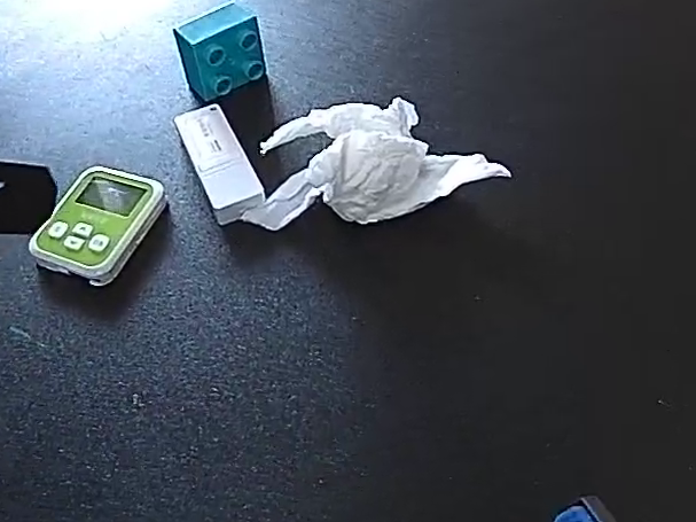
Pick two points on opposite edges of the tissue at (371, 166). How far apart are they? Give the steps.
True span ≈ 4.1 cm
Opposite edges: (364, 105), (378, 220)
Apparent span = √((378 − 364)² + (220 − 105)²) = 116 px
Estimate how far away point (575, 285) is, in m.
0.218
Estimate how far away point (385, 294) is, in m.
0.227
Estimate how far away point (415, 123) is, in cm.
25.8
